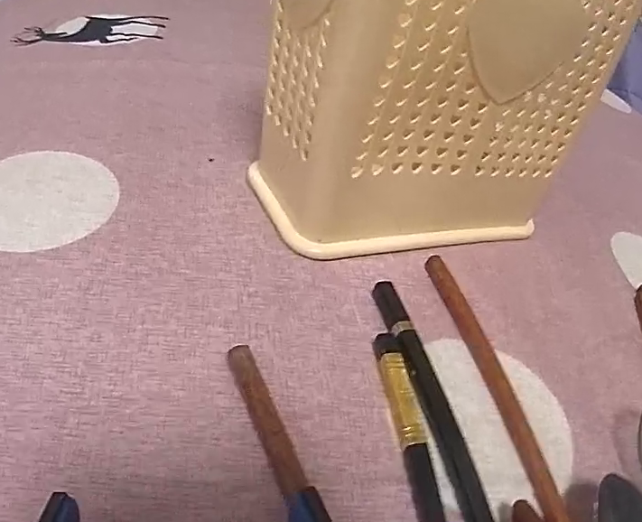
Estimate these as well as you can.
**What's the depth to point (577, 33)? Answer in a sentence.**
Relative to the camera, point (577, 33) sits at a depth of 17.6 cm.

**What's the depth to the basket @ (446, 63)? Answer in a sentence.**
Relative to the camera, the basket @ (446, 63) sits at a depth of 16.7 cm.

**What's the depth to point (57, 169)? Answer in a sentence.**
Relative to the camera, point (57, 169) sits at a depth of 21.8 cm.

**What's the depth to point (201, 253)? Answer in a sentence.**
Relative to the camera, point (201, 253) sits at a depth of 19.7 cm.

